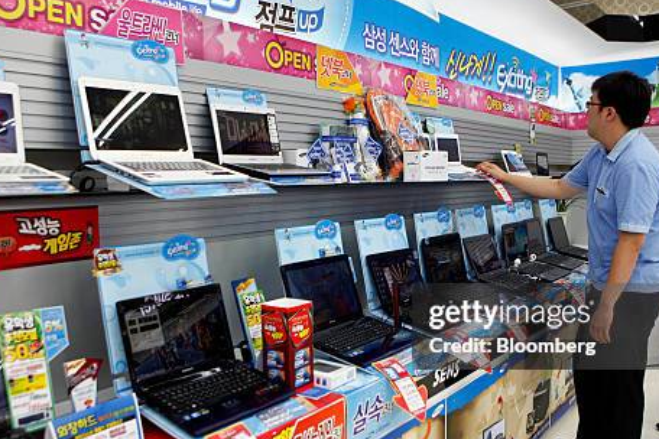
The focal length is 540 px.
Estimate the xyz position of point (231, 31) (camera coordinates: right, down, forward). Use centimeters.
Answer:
(-38, -73, 213)

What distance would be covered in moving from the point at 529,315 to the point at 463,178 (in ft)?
2.76

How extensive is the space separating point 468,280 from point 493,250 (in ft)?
1.67

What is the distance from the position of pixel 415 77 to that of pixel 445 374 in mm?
1737

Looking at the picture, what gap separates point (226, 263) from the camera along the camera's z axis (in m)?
2.14

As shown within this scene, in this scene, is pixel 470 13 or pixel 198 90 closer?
pixel 198 90

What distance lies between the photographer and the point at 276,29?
2592 millimetres

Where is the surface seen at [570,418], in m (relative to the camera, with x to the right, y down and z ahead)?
(1.60, 1.32, 3.58)

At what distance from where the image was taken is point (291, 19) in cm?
266

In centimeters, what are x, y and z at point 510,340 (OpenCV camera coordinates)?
(91, 61, 273)

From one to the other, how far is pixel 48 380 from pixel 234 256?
926 mm

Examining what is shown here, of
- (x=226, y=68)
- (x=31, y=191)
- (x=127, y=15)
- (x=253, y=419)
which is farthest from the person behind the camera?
(x=226, y=68)

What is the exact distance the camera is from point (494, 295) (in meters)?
2.89

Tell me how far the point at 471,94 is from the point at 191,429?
3082 millimetres

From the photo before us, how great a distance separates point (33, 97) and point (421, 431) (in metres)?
1.76

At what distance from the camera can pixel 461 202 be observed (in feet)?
12.2

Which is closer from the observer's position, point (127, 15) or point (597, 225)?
point (127, 15)

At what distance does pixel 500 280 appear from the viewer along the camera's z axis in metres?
3.17

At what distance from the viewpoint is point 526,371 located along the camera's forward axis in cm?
294

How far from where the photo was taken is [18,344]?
1.30 meters

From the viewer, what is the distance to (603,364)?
268 centimetres

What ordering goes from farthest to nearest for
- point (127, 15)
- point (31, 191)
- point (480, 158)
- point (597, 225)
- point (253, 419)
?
point (480, 158) > point (597, 225) > point (127, 15) > point (253, 419) > point (31, 191)

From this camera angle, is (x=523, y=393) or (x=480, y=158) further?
(x=480, y=158)
